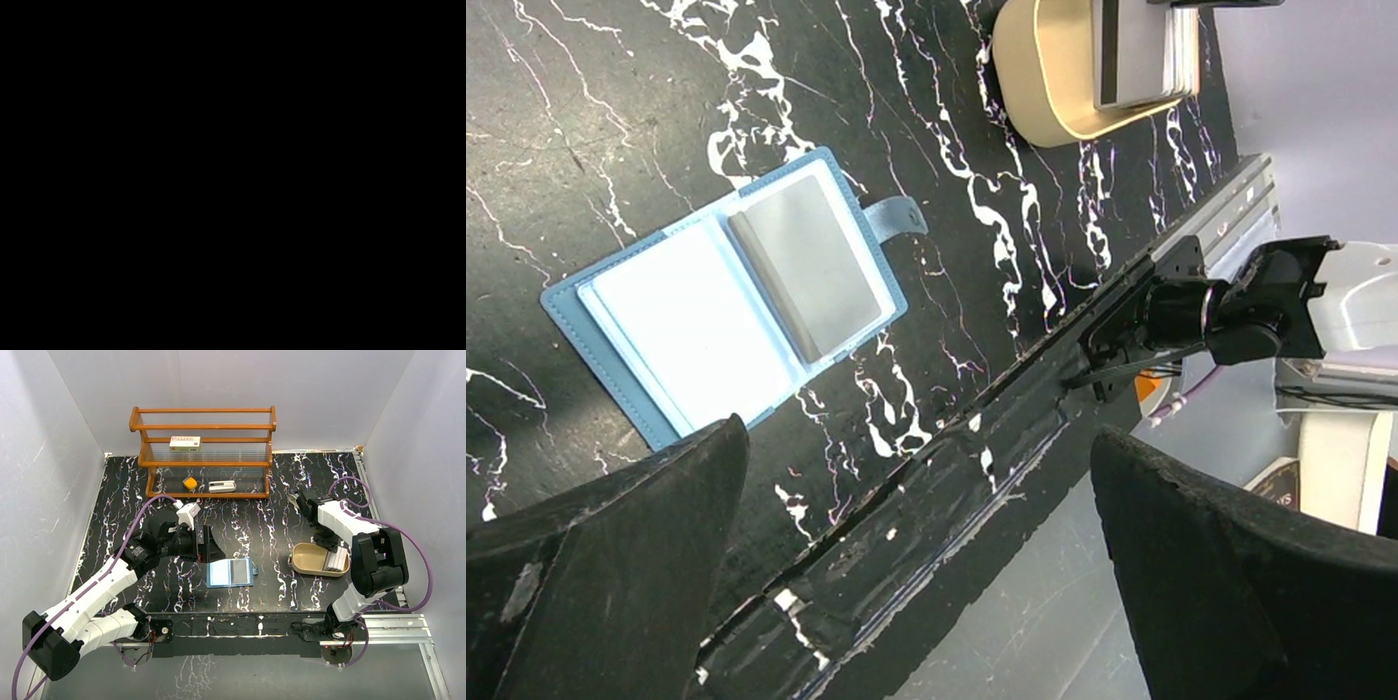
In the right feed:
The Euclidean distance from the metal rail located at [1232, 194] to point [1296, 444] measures 0.392 meters.
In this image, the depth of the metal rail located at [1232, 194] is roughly 0.627 meters.
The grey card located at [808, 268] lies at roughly 0.299 meters from the camera.
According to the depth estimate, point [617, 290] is 0.244 meters from the camera.
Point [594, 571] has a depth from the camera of 0.080 meters.
